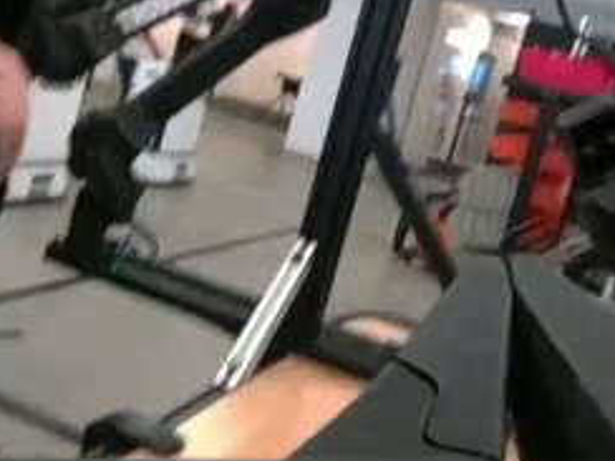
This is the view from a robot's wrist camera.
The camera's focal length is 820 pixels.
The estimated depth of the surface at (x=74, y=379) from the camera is 2.475 m.
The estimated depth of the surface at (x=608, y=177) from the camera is 0.527 m.
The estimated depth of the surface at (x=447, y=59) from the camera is 4.458 m.
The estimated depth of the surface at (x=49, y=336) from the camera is 2.712 m.
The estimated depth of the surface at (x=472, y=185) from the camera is 2.712 m.
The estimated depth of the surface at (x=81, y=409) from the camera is 2.309 m.
